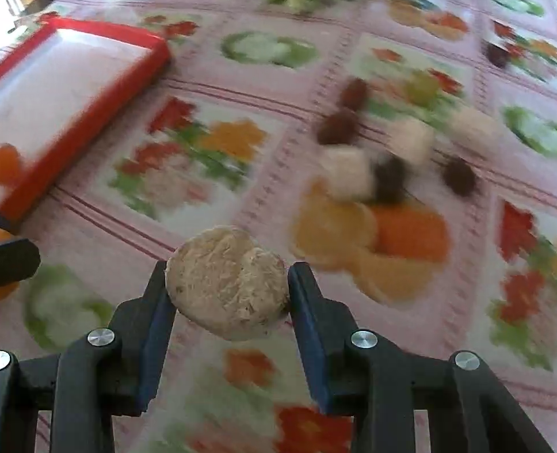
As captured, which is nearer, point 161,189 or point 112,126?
point 161,189

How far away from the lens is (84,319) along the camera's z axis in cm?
16.7

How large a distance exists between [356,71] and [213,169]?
13.3cm

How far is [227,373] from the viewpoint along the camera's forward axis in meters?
0.154

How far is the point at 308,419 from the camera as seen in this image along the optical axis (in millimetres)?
143

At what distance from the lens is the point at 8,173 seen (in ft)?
0.659

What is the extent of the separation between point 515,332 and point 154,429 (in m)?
0.184

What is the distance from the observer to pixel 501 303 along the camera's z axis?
0.524ft

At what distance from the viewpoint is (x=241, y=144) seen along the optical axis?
8.55 inches

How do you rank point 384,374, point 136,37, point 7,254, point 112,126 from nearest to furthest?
point 384,374 → point 7,254 → point 112,126 → point 136,37

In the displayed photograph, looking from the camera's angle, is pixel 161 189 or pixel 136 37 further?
pixel 136 37

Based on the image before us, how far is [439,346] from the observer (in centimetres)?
15.4

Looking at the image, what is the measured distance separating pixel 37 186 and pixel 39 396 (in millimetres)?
179

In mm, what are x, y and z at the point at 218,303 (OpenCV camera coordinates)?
(-17, 22, 100)

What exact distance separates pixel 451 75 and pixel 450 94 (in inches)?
0.94

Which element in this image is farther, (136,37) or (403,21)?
(403,21)

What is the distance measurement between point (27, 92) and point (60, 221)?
0.591ft

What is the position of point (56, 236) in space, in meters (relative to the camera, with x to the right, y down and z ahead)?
(-0.139, 0.010, 0.192)

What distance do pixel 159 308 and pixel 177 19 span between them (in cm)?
32.1

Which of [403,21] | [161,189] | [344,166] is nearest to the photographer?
[344,166]

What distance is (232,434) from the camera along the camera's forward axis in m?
0.141

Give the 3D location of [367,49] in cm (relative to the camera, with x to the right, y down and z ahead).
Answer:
(7.7, -14.0, 25.7)

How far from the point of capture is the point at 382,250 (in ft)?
0.591
